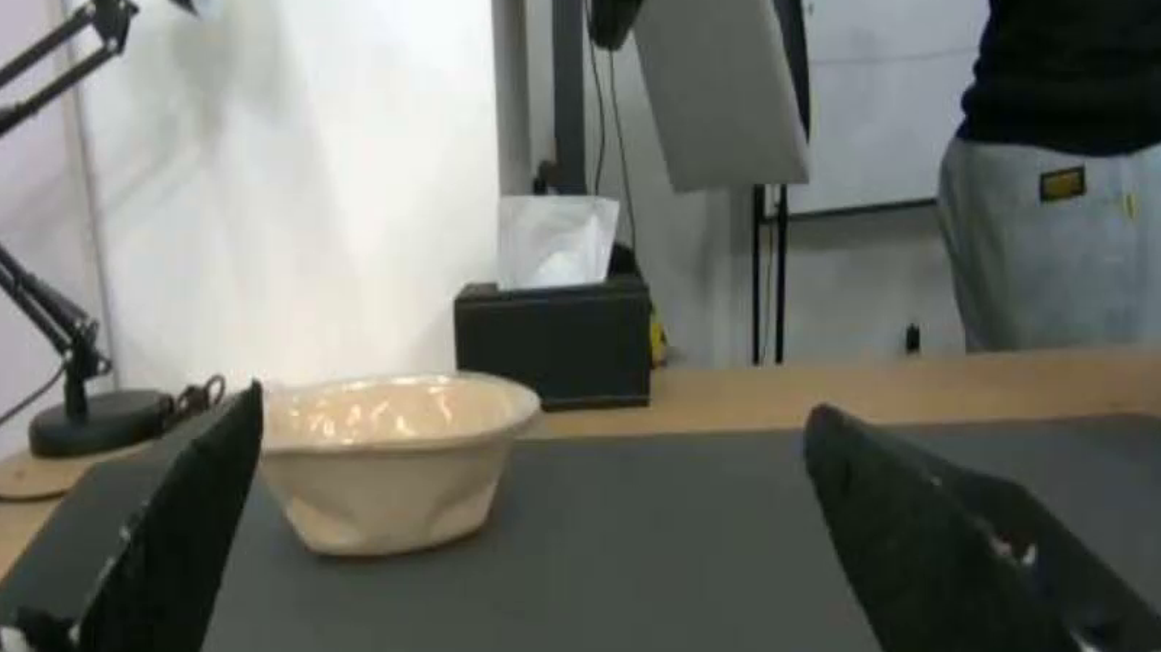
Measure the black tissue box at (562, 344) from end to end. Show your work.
True size ≈ 19.5 cm
Edges: (457, 350), (649, 340)
Size in the image = √((649 − 457)² + (350 − 340)²) = 192 px
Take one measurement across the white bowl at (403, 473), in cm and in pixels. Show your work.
True size ≈ 12.8 cm
Edges: (396, 377), (409, 550)
Size in the image = √((409 − 396)² + (550 − 377)²) = 173 px
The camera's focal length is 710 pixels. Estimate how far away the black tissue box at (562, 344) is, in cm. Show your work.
Distance from the camera = focal length × true size / size in the image = 710 × 19.5 / 192 = 72.1 cm
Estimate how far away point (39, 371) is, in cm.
93.0
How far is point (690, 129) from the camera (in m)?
1.92
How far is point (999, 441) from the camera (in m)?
0.56
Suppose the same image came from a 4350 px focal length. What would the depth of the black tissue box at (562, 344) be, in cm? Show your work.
Distance from the camera = focal length × true size / size in the image = 4350 × 19.5 / 192 = 441.8 cm
